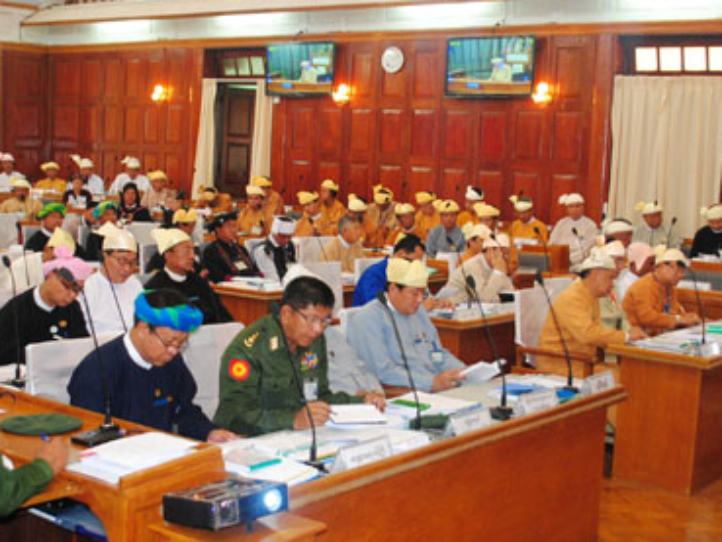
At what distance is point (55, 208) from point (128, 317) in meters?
3.04

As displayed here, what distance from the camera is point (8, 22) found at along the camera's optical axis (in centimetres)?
1620

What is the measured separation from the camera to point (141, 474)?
2518mm

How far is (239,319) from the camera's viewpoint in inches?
285

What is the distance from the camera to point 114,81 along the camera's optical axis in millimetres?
15835

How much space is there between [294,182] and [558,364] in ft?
28.2

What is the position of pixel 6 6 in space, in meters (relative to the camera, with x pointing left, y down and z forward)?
(5.82, -4.34, 16.10)

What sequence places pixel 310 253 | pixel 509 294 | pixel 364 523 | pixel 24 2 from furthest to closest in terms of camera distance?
1. pixel 24 2
2. pixel 310 253
3. pixel 509 294
4. pixel 364 523

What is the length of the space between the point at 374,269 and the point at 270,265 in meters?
2.46

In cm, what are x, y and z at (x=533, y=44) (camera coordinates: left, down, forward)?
(-198, -262, 1160)

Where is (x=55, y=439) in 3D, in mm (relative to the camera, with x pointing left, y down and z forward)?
(798, 440, 2592)

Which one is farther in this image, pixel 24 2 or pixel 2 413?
pixel 24 2

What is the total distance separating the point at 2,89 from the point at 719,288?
1212 cm

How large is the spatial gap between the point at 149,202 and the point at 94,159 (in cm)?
347

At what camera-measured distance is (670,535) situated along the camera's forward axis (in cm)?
465

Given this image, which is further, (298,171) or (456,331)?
(298,171)

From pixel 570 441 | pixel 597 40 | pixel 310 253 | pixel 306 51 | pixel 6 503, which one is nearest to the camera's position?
pixel 6 503

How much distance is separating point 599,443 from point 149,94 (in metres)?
12.4

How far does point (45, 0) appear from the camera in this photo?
54.5ft

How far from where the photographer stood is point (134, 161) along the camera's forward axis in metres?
14.8

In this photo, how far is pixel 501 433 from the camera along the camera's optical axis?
359 centimetres

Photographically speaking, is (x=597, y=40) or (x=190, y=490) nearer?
(x=190, y=490)

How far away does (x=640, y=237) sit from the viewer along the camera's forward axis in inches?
434
